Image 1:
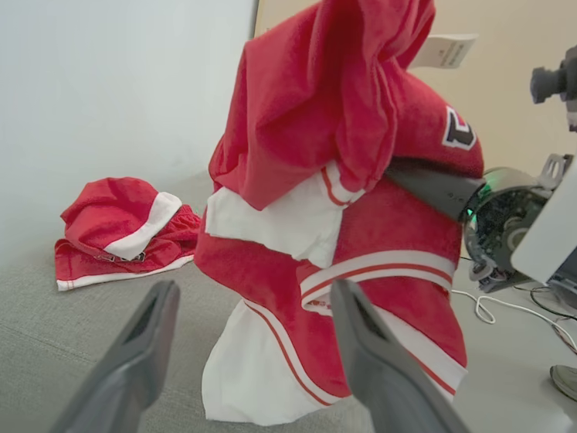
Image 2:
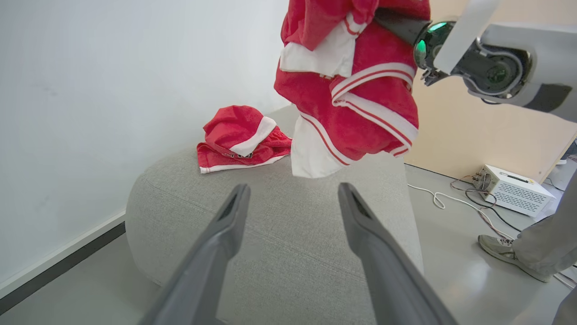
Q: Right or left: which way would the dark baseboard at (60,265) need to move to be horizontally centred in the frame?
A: right
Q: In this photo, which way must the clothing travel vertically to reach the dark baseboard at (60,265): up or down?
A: down
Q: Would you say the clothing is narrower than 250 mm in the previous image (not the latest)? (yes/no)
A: yes
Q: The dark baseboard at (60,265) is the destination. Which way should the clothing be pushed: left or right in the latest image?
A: left
